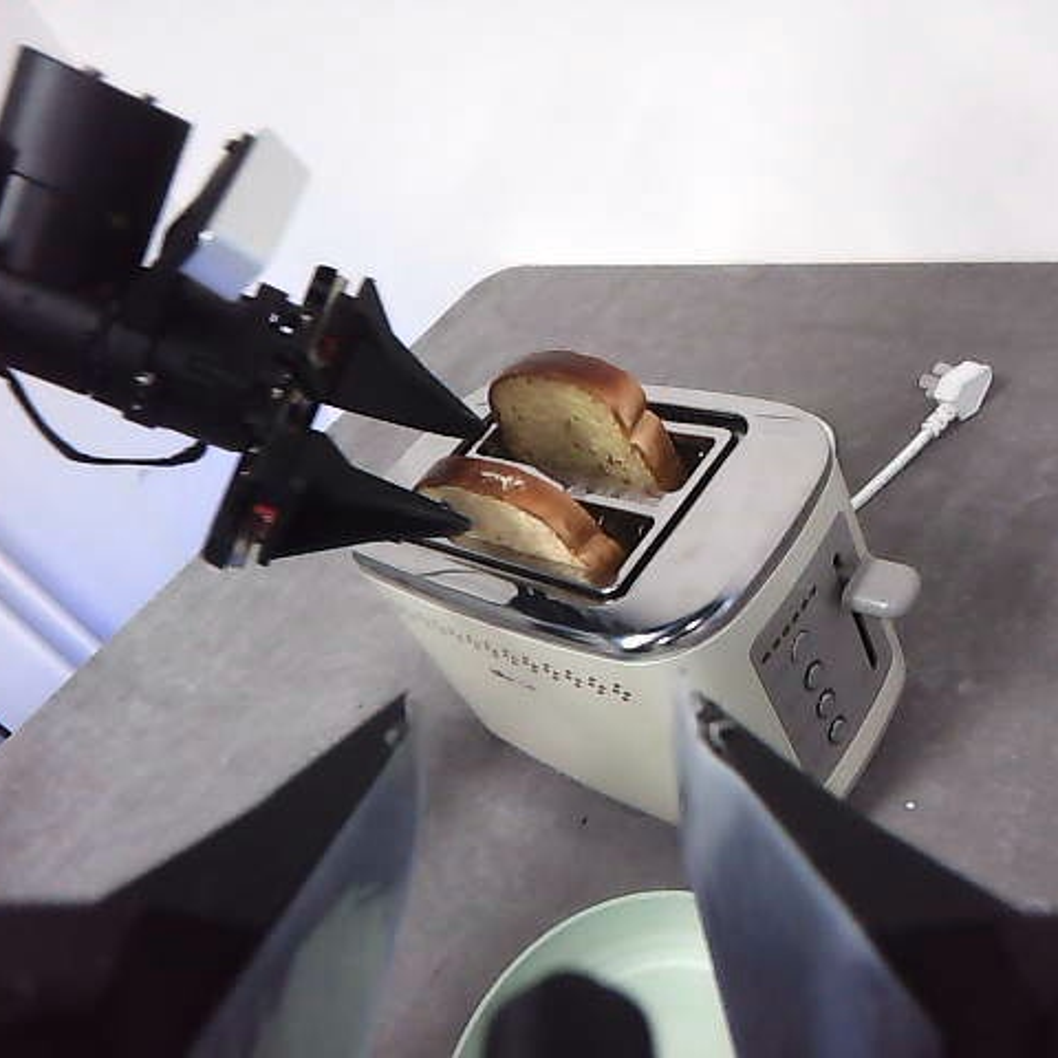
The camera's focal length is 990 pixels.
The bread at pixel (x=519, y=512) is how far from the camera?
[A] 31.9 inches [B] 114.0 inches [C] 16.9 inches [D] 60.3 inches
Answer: [C]
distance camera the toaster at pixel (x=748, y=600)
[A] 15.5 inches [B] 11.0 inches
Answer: [A]
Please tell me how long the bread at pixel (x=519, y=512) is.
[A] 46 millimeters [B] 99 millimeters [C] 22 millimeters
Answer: [B]
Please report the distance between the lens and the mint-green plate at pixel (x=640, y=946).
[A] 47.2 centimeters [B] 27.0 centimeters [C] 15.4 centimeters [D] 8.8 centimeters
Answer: [A]
